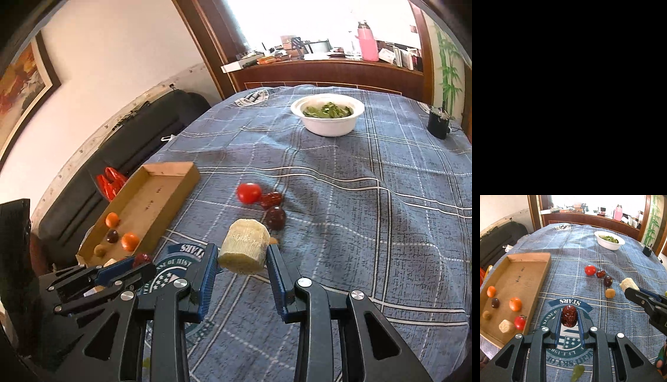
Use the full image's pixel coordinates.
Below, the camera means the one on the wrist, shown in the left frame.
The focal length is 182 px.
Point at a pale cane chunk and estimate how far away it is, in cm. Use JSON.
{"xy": [245, 250], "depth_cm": 11.3}
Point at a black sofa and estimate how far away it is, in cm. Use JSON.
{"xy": [124, 140], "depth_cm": 105.5}
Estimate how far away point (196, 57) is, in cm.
126.8
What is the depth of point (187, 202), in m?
0.322
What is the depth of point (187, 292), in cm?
7.4
